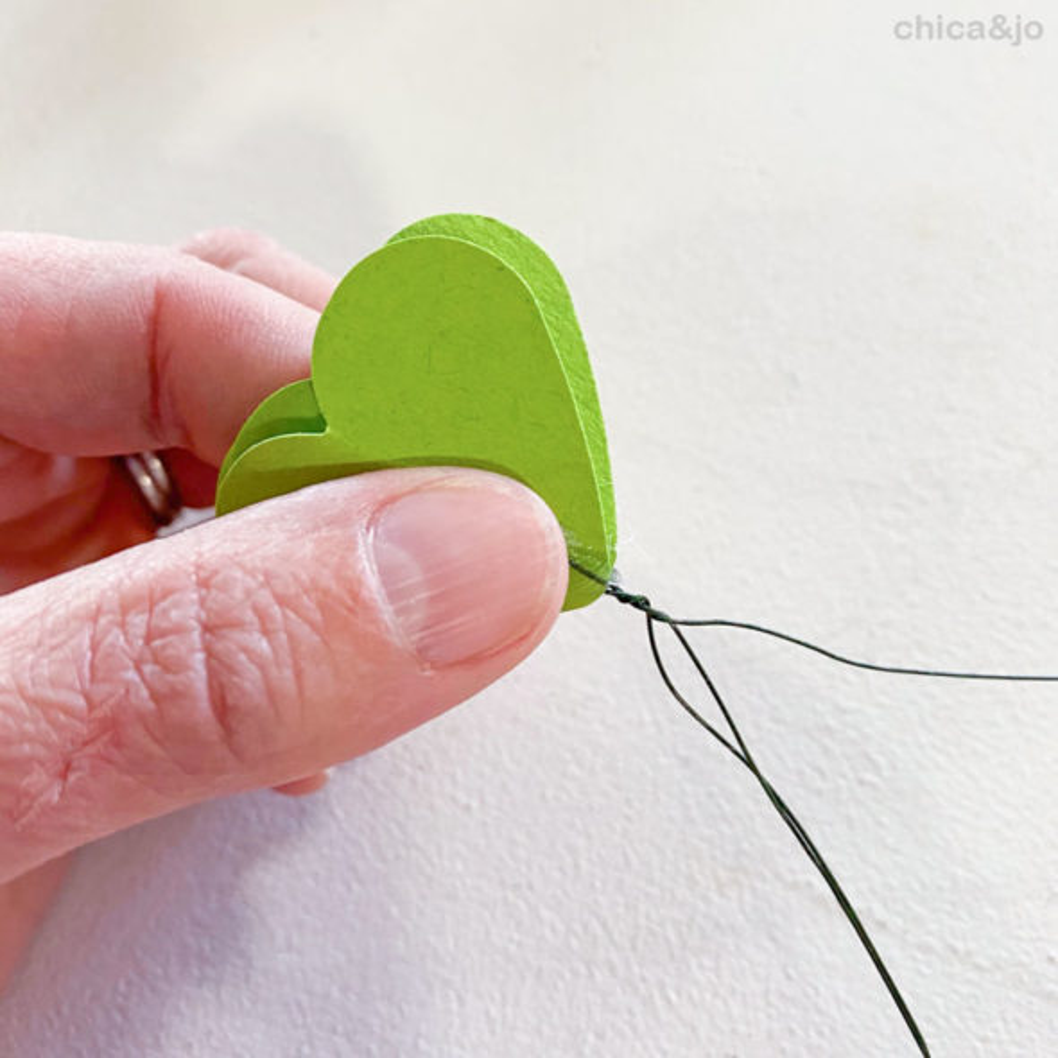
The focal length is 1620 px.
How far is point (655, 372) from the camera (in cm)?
15.7
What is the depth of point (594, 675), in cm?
14.3
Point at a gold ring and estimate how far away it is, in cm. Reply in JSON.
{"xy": [153, 486], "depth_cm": 15.8}
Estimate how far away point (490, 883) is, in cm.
13.6
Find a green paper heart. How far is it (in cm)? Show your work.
Position in the image: (447, 386)
Edges: (268, 397), (598, 404)
Size in the image = √((598 - 268)² + (404 - 397)²) = 330 px
Actual size ≈ 2.3 cm
Distance = focal length × actual size / size in the image = 1620 × 2.3 / 330 = 11.3 cm
